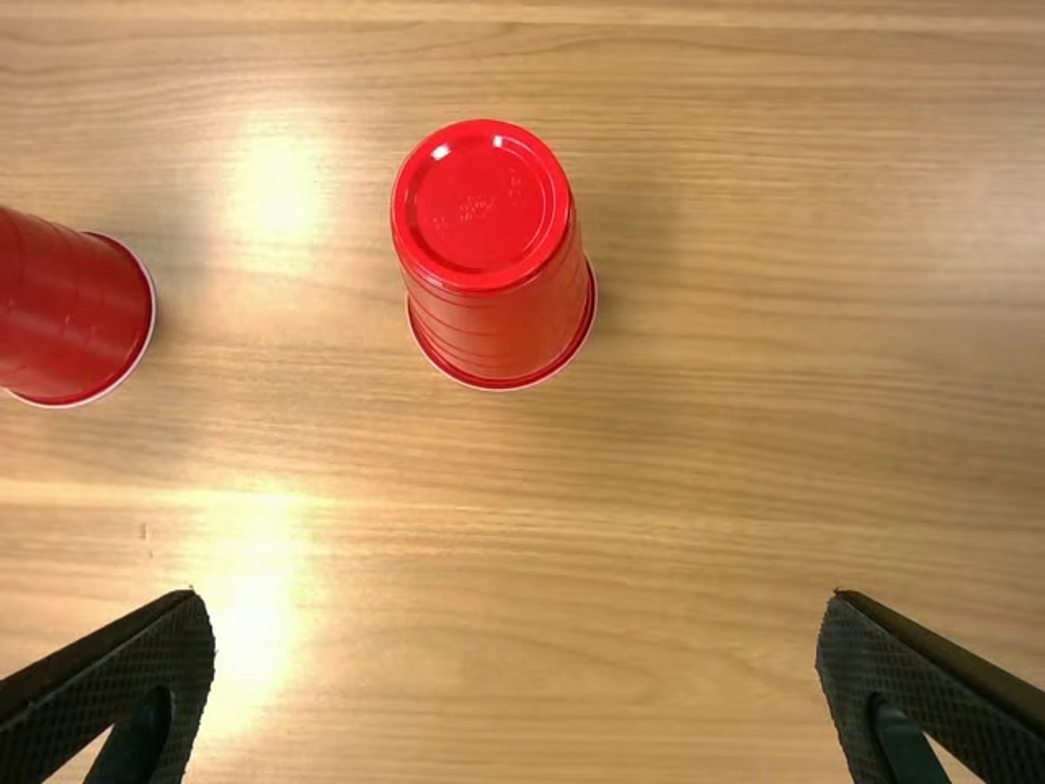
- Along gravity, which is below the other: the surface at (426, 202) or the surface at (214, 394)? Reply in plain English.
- Of the surface at (426, 202) and the surface at (214, 394), the surface at (214, 394) is lower.
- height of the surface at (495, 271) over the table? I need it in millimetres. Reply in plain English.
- Measured up from the table, the surface at (495, 271) is at 113 millimetres.
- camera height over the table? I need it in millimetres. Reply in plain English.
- The camera is 317 millimetres above the table.
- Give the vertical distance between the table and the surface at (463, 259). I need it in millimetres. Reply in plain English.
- Relative to the table, the height of the surface at (463, 259) is 112 millimetres.
